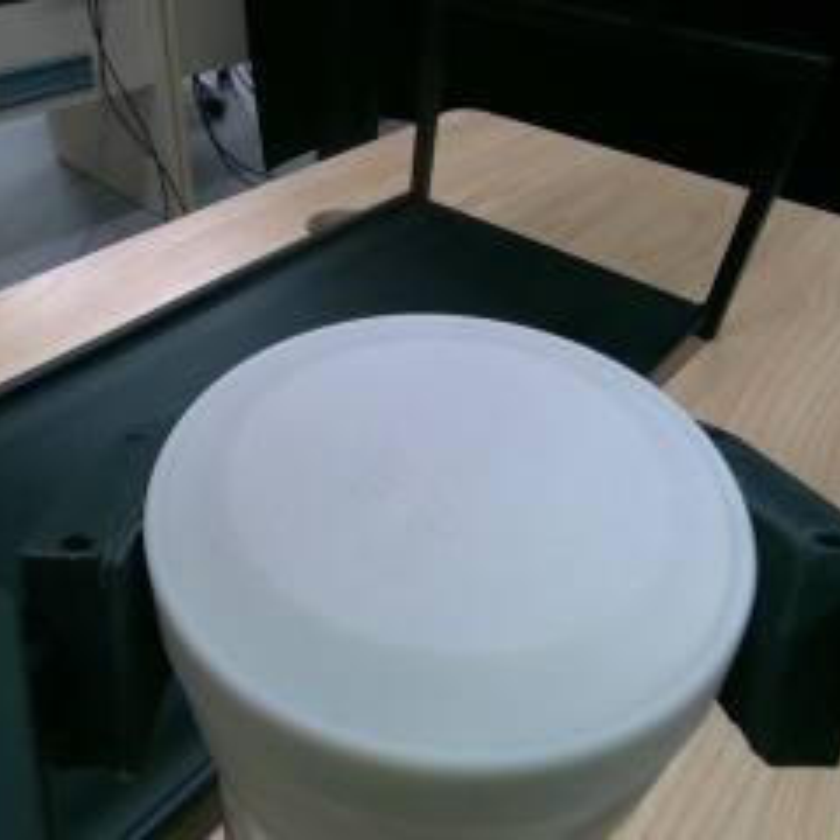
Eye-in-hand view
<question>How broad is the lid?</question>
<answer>~0.054 m.</answer>
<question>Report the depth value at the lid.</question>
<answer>~0.067 m.</answer>
